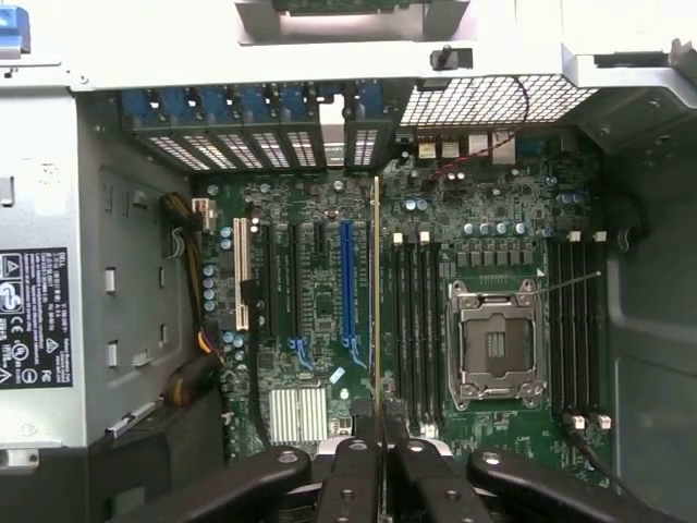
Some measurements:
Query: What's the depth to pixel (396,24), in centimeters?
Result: 35.8 cm
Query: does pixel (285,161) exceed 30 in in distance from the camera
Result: nope
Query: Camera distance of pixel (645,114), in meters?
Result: 0.244 m
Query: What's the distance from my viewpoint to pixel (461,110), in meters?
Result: 0.282 m
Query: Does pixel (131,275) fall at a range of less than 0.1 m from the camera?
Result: nope
